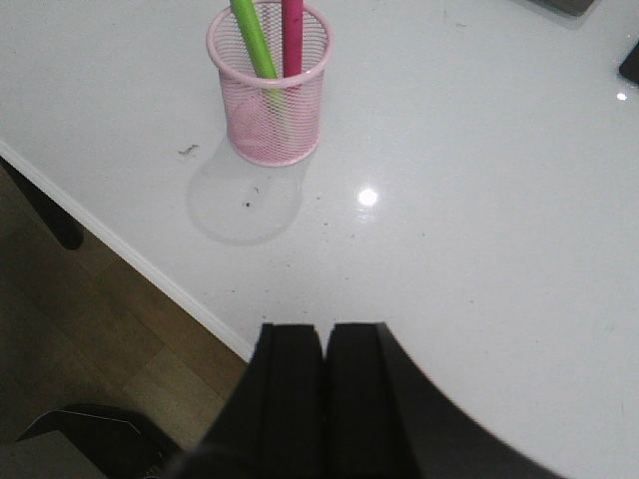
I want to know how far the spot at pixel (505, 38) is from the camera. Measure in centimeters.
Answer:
50.3
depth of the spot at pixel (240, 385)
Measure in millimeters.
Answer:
92
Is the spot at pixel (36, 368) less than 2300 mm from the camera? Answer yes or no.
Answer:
Yes.
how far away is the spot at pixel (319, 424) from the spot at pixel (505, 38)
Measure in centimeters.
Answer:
51.4
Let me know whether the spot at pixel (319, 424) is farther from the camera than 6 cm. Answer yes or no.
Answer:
Yes.
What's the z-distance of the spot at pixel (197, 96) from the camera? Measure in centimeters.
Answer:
44.8
